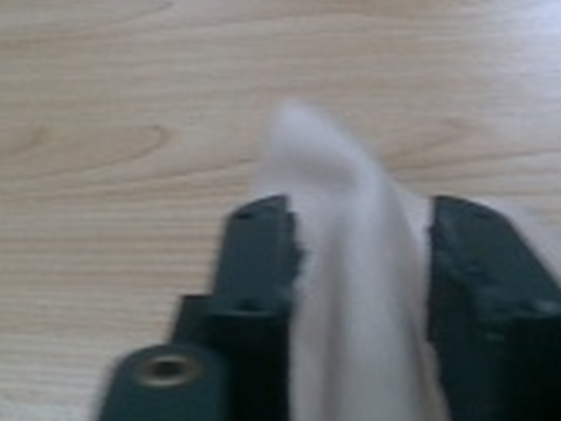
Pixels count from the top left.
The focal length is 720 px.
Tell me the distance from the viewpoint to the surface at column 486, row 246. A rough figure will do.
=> Roughly 9 centimeters from the viewpoint.
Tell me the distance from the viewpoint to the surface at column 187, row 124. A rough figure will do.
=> Roughly 21 centimeters from the viewpoint.
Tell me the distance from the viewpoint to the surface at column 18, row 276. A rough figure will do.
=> Roughly 19 centimeters from the viewpoint.
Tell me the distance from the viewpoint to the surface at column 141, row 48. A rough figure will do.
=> Roughly 24 centimeters from the viewpoint.
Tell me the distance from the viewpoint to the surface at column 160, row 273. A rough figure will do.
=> Roughly 18 centimeters from the viewpoint.
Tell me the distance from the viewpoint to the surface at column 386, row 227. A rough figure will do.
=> Roughly 16 centimeters from the viewpoint.
